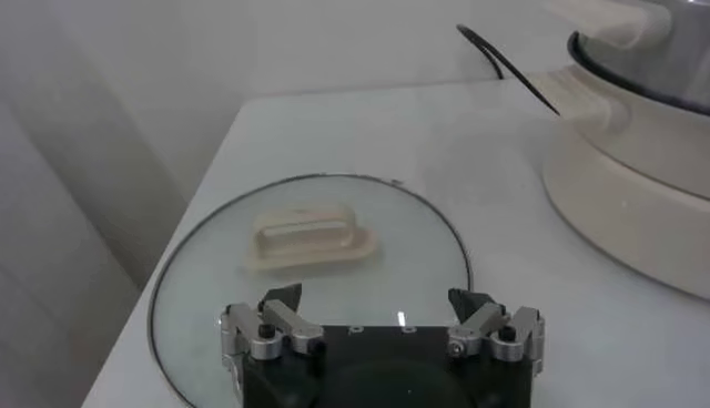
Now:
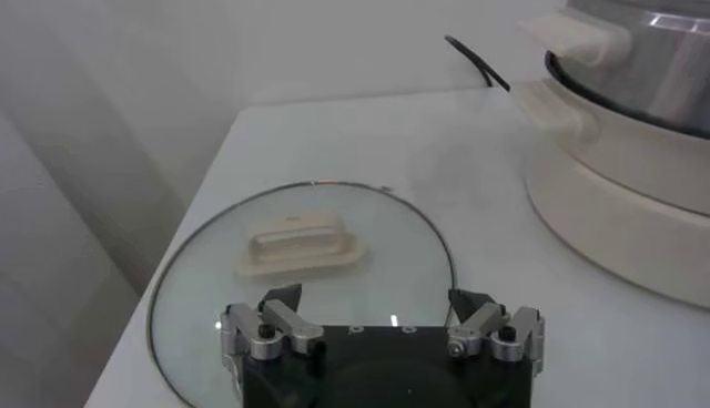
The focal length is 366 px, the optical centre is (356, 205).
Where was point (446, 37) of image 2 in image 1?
[458, 26]
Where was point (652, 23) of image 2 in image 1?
[693, 1]
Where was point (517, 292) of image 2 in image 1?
[536, 289]
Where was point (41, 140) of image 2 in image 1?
[40, 130]
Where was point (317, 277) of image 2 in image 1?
[327, 272]
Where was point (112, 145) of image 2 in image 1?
[113, 136]
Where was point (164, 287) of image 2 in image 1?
[166, 282]
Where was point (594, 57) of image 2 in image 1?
[629, 38]
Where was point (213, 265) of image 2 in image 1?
[217, 259]
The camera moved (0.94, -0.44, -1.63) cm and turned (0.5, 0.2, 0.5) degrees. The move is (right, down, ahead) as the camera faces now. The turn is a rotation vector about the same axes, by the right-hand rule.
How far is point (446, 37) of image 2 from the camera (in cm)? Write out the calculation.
Match in image 1: (458, 26)
Lens distortion: small
Without the rotation = (458, 26) rotated by (-0.5, -0.2, -0.5) degrees = (455, 29)
Disparity in x = 455 - 446 = 9 px, too small to triangulate
Depth by eye: about 59.5 cm
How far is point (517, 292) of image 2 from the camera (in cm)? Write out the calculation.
Match in image 1: (536, 289)
Lens distortion: small
Without the rotation = (536, 289) rotated by (-0.5, -0.2, -0.5) degrees = (536, 291)
Disparity in x = 536 - 517 = 19 px
Pixels from centre = 536 - 356 = 180 px
Depth = (focal length * move right - pixels from centre * move ahead) / disparity = (366 * 0.94 - 180 * (-1.63)) / 19 = (344.04 - (-293.4)) / 19 = 637.44 / 19 = 33.5 cm
